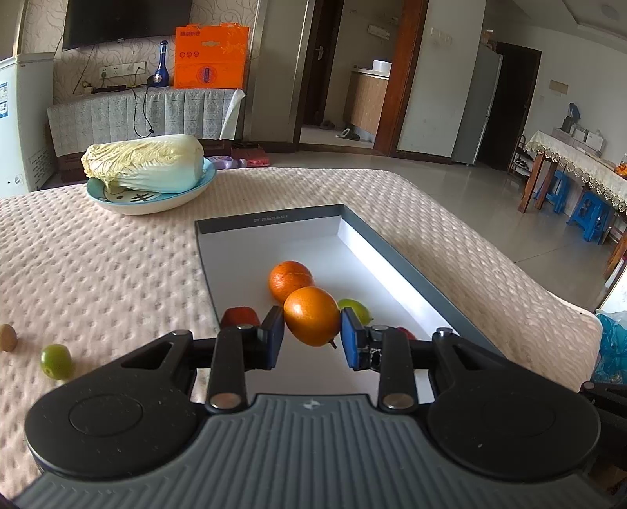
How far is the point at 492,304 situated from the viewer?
0.289 meters

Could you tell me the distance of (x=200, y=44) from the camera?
120.1 centimetres

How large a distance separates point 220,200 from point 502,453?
0.412 m

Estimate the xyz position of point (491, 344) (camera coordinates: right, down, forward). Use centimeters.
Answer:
(13.2, 7.3, 17.9)

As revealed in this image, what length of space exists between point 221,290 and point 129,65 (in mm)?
2029

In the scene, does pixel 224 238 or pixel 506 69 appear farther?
pixel 506 69

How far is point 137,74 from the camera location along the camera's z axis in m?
1.440

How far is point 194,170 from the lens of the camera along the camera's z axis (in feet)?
1.201

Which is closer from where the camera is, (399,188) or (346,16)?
(399,188)

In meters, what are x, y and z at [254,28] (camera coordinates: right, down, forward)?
(-0.394, -1.467, 1.550)

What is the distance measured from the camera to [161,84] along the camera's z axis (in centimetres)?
143.2

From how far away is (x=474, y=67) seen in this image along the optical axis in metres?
2.297

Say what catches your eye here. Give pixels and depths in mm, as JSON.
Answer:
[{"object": "box", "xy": [412, 270], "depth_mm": 254}, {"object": "orange", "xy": [312, 316], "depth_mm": 138}]

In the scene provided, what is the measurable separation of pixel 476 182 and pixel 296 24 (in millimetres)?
2281

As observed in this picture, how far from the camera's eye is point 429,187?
2.167 metres

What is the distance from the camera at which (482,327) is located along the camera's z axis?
0.845 ft

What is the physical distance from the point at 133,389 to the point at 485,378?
91mm

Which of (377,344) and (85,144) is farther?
(85,144)
